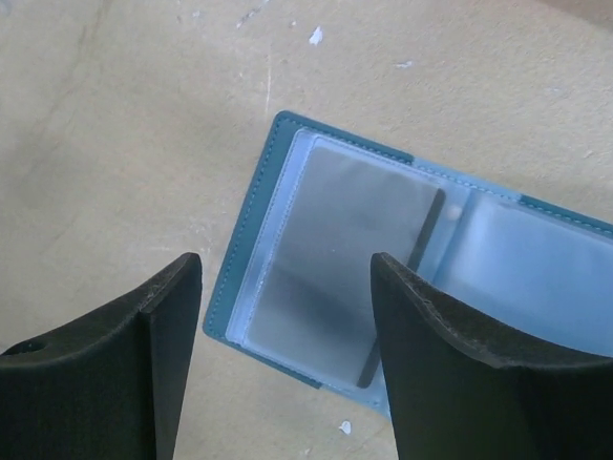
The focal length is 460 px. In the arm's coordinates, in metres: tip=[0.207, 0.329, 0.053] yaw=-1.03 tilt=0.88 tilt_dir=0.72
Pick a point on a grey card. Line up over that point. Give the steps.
Grey card: pixel (340, 260)
Going straight down, the gripper lands at: (308, 248)
Offset right in the picture ~ 0.013 m
Offset up in the picture ~ -0.005 m
Picture right, in the arm's axes = (cos(yaw), sin(yaw)) = (cos(-1.03), sin(-1.03)) = (0.515, -0.857)
Picture up, in the arm's axes = (-sin(yaw), cos(yaw)) = (0.857, 0.515)
Move = offset right * picture right + offset up * picture up = 0.013 * (0.515, -0.857) + (-0.005) * (0.857, 0.515) = (0.002, -0.014) m
Target = tip + move = (0.207, 0.329) + (0.002, -0.014) = (0.209, 0.315) m
Distance to move = sqrt(0.002**2 + (-0.014)**2) = 0.014 m
Lined up before moving (within 0.02 m)? 0.014 < 0.02, so yes
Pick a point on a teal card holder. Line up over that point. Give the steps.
Teal card holder: pixel (561, 271)
Going straight down, the gripper lands at: (308, 248)
Offset right in the picture ~ 0.096 m
Offset up in the picture ~ -0.007 m
Picture right, in the arm's axes = (cos(yaw), sin(yaw)) = (cos(-1.03), sin(-1.03)) = (0.515, -0.857)
Picture up, in the arm's axes = (-sin(yaw), cos(yaw)) = (0.857, 0.515)
Move = offset right * picture right + offset up * picture up = 0.096 * (0.515, -0.857) + (-0.007) * (0.857, 0.515) = (0.043, -0.086) m
Target = tip + move = (0.207, 0.329) + (0.043, -0.086) = (0.250, 0.243) m
Distance to move = sqrt(0.043**2 + (-0.086)**2) = 0.096 m
Lined up before moving (within 0.02 m)? 0.096 >= 0.02, so no
